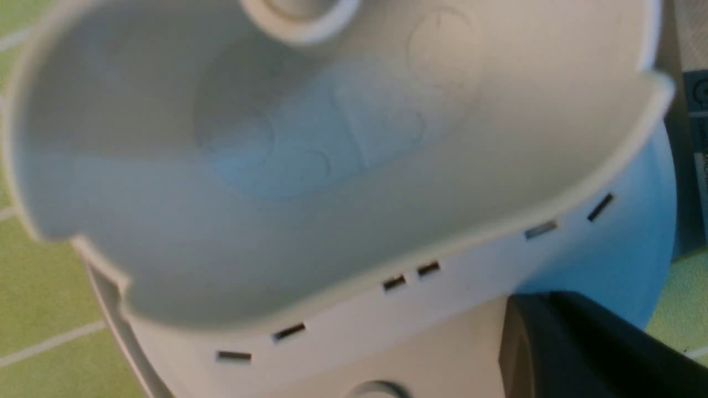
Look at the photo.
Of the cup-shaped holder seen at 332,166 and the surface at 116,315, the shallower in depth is the cup-shaped holder seen at 332,166.
